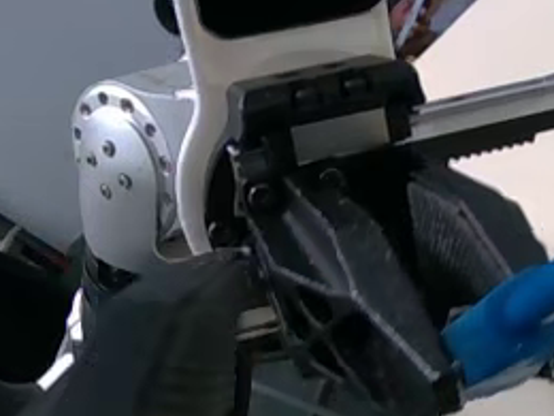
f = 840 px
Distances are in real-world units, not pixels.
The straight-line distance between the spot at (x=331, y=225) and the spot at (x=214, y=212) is 5.2 centimetres.
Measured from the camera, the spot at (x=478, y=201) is 15.5 centimetres away.
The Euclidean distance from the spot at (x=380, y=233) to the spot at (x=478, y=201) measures 2.3 centimetres.
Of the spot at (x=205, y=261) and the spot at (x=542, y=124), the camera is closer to the spot at (x=205, y=261).
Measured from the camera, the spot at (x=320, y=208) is 15.1 centimetres away.
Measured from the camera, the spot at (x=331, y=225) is 14.5 centimetres away.
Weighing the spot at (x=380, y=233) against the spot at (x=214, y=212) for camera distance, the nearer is the spot at (x=380, y=233).
